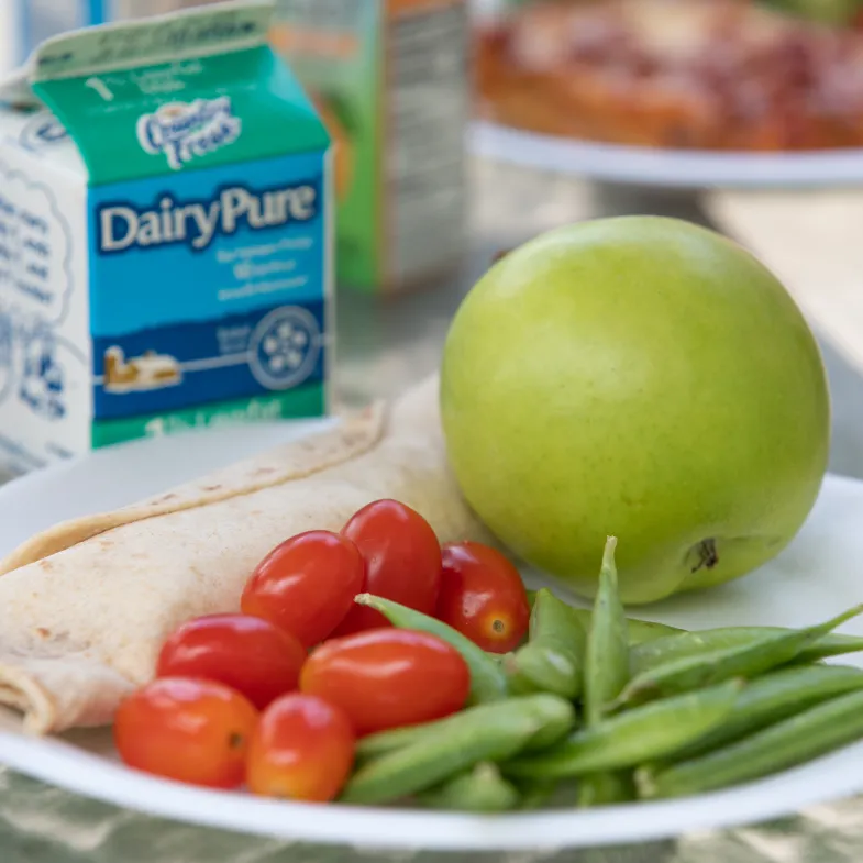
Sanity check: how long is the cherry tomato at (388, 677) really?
2.9 cm
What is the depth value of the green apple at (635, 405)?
48.4 cm
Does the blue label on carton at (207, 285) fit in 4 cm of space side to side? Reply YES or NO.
NO
